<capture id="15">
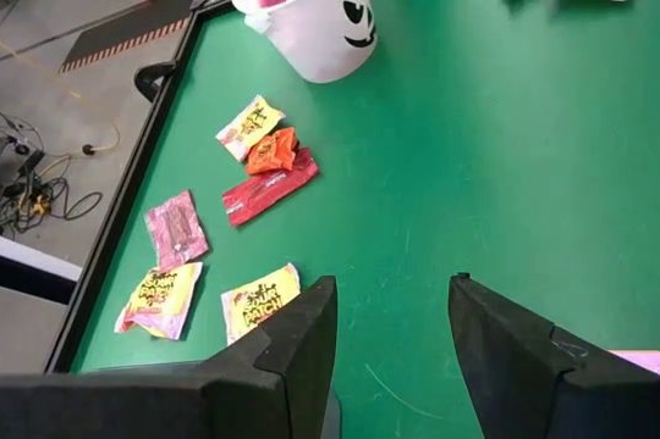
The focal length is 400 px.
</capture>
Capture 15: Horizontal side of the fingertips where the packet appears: left
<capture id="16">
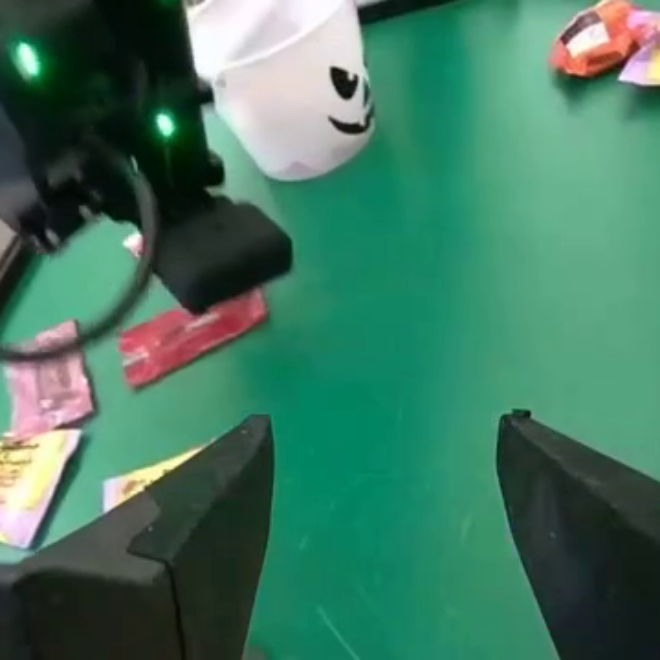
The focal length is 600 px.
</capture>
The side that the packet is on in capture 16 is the left.
